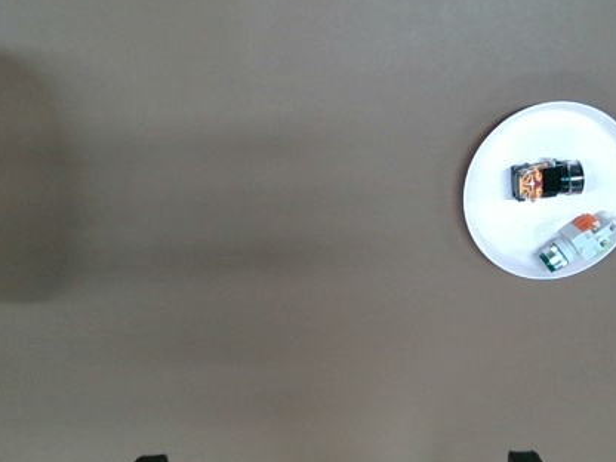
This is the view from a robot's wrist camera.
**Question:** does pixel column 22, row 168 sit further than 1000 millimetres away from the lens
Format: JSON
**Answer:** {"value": false}

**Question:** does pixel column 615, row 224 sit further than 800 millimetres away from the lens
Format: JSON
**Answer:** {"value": false}

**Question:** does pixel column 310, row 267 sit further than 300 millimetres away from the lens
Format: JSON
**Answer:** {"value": true}

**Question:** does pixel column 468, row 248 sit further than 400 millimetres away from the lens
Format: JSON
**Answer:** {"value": true}

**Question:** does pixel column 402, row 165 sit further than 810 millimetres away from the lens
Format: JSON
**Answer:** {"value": false}

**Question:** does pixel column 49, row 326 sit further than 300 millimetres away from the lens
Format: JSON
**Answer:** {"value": true}

